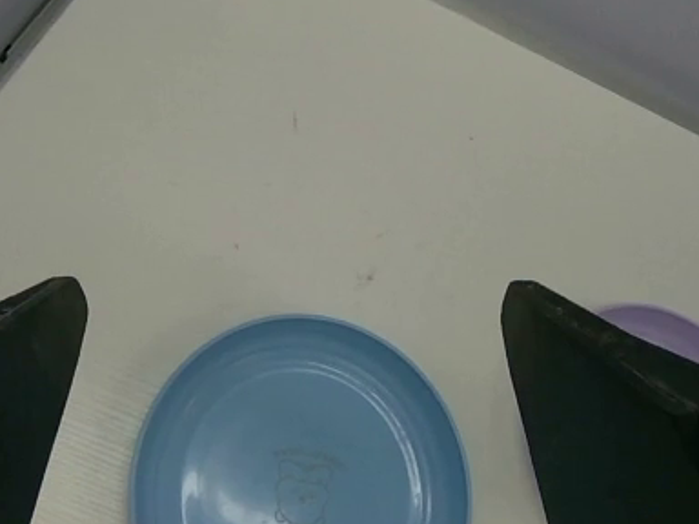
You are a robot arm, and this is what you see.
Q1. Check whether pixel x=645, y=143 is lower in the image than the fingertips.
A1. No.

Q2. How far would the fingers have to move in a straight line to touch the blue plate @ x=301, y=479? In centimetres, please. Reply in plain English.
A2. Approximately 30.4 cm.

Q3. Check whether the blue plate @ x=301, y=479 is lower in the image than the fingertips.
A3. Yes.

